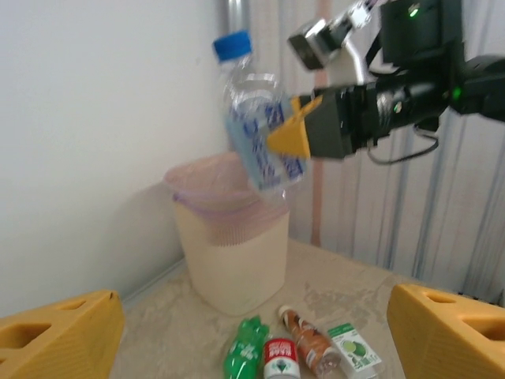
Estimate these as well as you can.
**What's the lateral misalignment of the blue cap near x=233, y=45 relative to the jaws, in millimeters? A rough figure will do.**
15 millimetres left

**How do I reposition the tool tip sideways and up or down so it's aimed at the blue-capped bottle near x=255, y=100, in millimeters? A rough figure will do.**
3 millimetres right, then 22 millimetres up

**what's the forward distance to the blue-capped bottle near x=255, y=100 from the fingertips along the tool axis
[millimeters] A rough figure will do.**
205 millimetres

